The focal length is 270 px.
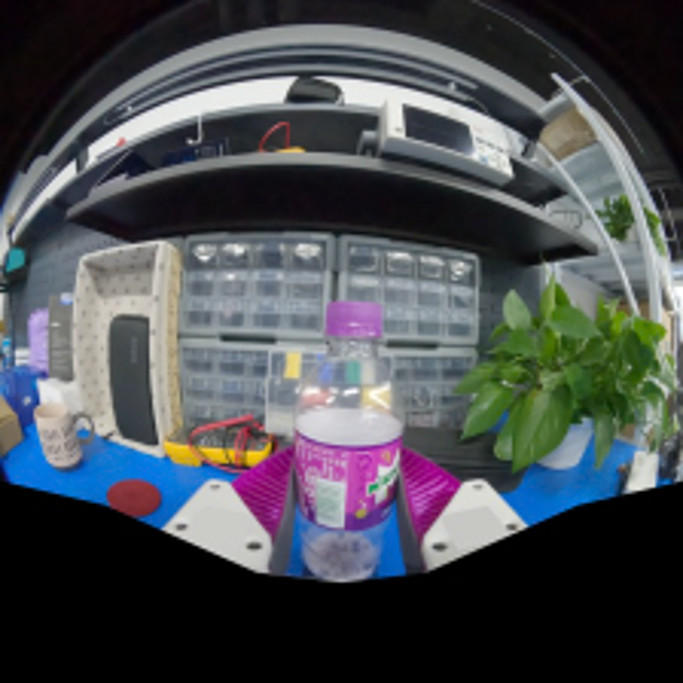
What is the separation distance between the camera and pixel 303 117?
382mm

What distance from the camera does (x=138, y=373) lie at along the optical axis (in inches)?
12.71

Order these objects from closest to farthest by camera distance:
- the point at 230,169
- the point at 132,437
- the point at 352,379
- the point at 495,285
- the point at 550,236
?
the point at 352,379 → the point at 230,169 → the point at 132,437 → the point at 550,236 → the point at 495,285

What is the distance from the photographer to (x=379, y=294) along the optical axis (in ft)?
1.45

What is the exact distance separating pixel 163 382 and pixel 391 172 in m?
0.45

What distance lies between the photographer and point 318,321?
0.43m

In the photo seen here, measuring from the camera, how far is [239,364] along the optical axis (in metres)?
0.43

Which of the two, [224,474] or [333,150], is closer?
[224,474]

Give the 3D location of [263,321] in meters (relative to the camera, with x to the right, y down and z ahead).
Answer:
(-0.130, -0.031, 0.428)

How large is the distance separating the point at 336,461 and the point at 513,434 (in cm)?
24.7

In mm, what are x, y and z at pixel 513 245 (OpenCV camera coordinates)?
(417, -232, 520)

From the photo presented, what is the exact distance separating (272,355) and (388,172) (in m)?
0.31

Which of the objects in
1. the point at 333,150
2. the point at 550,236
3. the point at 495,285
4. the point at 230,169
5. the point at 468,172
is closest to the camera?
the point at 230,169

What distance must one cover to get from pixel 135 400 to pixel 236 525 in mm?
394

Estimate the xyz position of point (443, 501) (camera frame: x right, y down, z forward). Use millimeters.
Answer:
(41, 65, 88)

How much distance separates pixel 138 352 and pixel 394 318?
427 mm

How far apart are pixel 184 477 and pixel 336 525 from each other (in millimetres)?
305

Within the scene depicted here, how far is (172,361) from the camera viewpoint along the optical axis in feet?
1.25

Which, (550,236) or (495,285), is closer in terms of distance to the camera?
(550,236)

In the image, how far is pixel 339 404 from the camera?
0.11 metres

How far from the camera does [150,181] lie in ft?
0.86

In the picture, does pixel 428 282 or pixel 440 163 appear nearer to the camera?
pixel 440 163

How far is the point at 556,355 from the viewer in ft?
1.07
